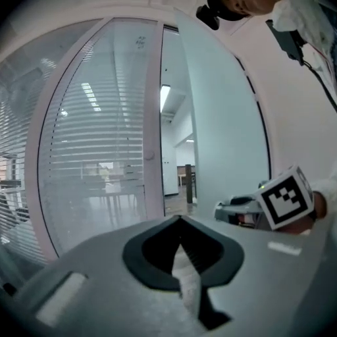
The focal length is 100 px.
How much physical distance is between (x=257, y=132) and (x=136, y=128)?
0.759m

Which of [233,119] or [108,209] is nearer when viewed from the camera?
[108,209]

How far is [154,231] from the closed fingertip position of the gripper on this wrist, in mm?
44

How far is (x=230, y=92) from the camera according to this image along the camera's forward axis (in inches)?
18.62

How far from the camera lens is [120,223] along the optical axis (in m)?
0.265

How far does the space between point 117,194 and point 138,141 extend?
16.8 cm

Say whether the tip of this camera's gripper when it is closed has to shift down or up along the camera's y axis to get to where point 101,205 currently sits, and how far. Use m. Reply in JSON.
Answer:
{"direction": "down", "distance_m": 0.057}

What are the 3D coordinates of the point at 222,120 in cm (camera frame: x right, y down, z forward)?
(27.1, -24.5, 42.8)

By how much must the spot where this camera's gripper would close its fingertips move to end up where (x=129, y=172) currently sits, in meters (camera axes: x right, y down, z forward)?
(-0.130, -0.041, 0.172)

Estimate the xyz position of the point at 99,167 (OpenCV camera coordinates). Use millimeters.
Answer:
(-199, -2, 259)

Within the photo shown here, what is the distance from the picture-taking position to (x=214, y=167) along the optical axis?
1.285ft

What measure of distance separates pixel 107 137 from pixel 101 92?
6.90 inches

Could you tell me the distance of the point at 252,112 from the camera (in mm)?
528

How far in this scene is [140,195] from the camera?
0.287m

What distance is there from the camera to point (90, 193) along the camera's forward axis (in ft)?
0.808

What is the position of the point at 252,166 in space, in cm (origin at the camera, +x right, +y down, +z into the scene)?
(50.1, -1.2, 47.7)

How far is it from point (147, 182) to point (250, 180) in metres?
0.556

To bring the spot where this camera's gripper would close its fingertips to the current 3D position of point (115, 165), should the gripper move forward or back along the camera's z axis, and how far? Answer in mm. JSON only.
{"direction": "forward", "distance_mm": 162}

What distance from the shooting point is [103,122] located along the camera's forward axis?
0.870 ft

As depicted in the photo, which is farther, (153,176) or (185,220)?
(153,176)

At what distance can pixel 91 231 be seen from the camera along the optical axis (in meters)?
0.236

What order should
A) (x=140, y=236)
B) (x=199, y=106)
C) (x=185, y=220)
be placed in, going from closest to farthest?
(x=140, y=236), (x=185, y=220), (x=199, y=106)

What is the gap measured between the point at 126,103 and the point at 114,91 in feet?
0.245

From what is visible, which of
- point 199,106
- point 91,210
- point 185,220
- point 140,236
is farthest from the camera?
point 199,106

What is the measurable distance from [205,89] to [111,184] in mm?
604

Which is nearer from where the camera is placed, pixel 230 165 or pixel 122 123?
pixel 122 123

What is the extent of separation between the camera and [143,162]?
0.294m
